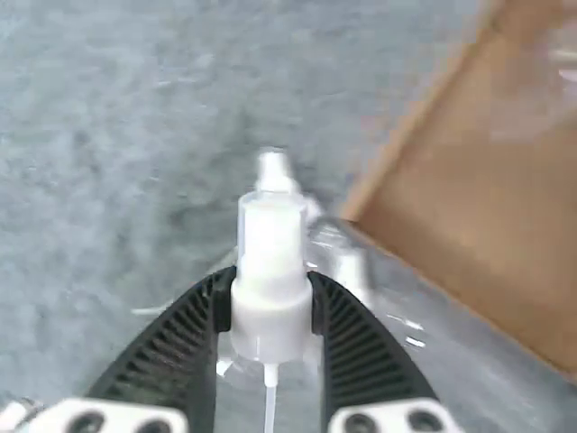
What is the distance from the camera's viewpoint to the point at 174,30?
0.275 meters

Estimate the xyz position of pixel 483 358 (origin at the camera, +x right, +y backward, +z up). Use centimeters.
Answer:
(12.0, -26.2, -9.0)

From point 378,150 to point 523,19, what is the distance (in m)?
0.120

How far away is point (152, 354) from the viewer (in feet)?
0.304

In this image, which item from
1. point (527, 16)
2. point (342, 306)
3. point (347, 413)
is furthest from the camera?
point (527, 16)

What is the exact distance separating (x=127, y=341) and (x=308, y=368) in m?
0.127

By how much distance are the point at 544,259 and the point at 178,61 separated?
270 millimetres

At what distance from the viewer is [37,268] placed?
28.6cm

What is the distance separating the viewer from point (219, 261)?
0.899ft

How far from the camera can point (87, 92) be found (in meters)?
0.277

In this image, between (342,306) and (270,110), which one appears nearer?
(342,306)

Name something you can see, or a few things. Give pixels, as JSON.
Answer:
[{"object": "thin dip tube", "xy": [269, 400]}]

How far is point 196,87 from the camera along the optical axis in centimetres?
27.3

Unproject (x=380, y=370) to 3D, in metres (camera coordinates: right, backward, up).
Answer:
(0.019, -0.090, -0.034)

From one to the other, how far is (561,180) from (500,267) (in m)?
0.067

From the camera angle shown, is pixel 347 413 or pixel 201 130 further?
pixel 201 130

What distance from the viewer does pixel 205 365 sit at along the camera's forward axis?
0.303ft

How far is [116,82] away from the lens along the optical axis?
10.87 inches
